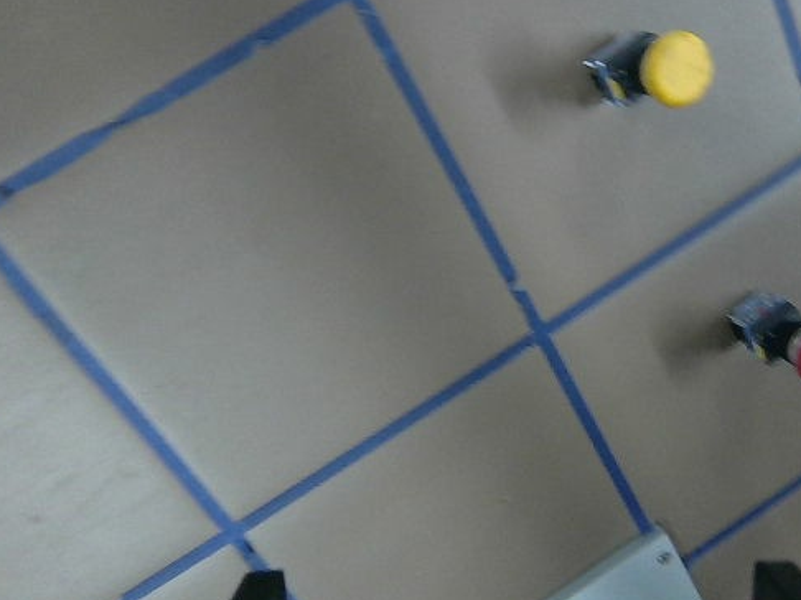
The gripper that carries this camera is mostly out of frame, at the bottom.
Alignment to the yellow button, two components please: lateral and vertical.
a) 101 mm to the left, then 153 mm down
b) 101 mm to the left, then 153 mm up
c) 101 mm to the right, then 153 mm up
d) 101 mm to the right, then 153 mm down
c
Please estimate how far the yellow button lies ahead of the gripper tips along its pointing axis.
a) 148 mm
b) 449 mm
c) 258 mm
c
